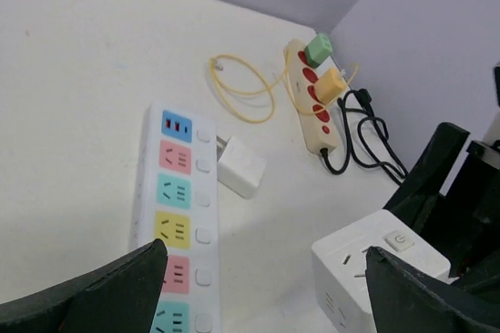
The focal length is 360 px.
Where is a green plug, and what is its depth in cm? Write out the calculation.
Location: (320, 48)
Edges: (307, 61), (329, 39)
Apparent size = √((329 - 307)² + (61 - 39)²) = 31 px
Actual size ≈ 5.4 cm
Distance from the camera = focal length · actual size / apparent size = 360 · 5.4 / 31 = 62.7 cm
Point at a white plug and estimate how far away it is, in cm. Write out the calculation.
Location: (240, 166)
Edges: (218, 153), (260, 180)
Apparent size = √((260 - 218)² + (180 - 153)²) = 50 px
Actual size ≈ 5.9 cm
Distance from the camera = focal length · actual size / apparent size = 360 · 5.9 / 50 = 42.5 cm
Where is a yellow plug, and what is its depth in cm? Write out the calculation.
Location: (330, 85)
Edges: (317, 97), (342, 72)
Apparent size = √((342 - 317)² + (97 - 72)²) = 35 px
Actual size ≈ 5.6 cm
Distance from the camera = focal length · actual size / apparent size = 360 · 5.6 / 35 = 57.6 cm
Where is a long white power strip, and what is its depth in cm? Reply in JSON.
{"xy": [176, 203], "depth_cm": 34.3}
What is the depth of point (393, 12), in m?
0.762
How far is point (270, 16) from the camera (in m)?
0.714
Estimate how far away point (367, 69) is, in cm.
82.9
